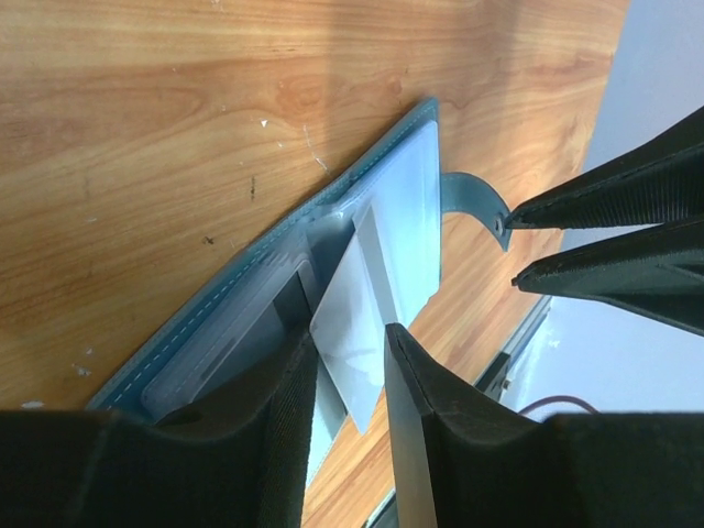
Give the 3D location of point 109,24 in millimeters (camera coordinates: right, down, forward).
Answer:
(-44, -43, 85)

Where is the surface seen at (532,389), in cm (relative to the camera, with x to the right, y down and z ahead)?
(28.3, 19.7, 74.1)

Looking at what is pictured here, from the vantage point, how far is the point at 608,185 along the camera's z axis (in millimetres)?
135

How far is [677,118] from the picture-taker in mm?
504

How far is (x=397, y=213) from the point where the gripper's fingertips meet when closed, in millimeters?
52

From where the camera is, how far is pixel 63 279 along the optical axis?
0.09m

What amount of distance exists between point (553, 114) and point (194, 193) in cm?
31.8

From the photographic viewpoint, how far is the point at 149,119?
9.7cm

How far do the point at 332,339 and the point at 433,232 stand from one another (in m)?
0.08

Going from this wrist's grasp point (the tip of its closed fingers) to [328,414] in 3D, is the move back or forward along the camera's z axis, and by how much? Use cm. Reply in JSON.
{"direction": "forward", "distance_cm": 2.6}

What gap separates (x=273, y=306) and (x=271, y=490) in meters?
0.07

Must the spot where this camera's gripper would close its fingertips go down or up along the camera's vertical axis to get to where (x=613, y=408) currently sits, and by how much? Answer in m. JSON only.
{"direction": "down", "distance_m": 0.189}

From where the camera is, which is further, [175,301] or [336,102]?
[336,102]

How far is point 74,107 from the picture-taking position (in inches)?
3.33

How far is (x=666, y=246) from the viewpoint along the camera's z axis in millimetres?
122

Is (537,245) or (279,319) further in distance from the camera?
(537,245)

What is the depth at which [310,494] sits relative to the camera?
0.719 feet

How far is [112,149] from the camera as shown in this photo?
9.3 cm

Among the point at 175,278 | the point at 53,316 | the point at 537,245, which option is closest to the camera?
the point at 53,316

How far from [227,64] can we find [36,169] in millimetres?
47

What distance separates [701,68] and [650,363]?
36.4 centimetres

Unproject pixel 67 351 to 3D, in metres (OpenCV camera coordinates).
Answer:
(-0.060, 0.018, 0.099)

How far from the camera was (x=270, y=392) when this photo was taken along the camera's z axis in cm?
8.8

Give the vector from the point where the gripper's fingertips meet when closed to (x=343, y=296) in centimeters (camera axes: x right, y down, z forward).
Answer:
(-0.1, -0.9, 0.8)

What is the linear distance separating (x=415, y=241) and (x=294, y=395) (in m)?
0.11

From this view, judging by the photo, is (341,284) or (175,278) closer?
(175,278)

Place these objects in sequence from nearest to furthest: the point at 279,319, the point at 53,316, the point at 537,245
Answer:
the point at 53,316
the point at 279,319
the point at 537,245
